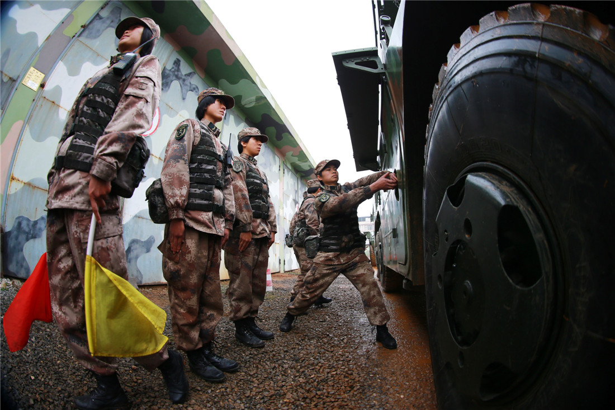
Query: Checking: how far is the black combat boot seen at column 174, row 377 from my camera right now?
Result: The black combat boot seen at column 174, row 377 appears at a camera distance of 153.6 cm.
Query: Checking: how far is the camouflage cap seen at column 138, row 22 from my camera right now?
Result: The camouflage cap seen at column 138, row 22 appears at a camera distance of 179.4 cm.
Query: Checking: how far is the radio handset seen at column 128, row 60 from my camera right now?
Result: The radio handset seen at column 128, row 60 appears at a camera distance of 158.5 cm.
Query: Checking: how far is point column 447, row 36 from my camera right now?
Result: Point column 447, row 36 appears at a camera distance of 117.7 cm.
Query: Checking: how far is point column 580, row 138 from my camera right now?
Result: Point column 580, row 138 appears at a camera distance of 68.3 cm.
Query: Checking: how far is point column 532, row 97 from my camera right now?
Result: Point column 532, row 97 appears at a camera distance of 75.1 cm.
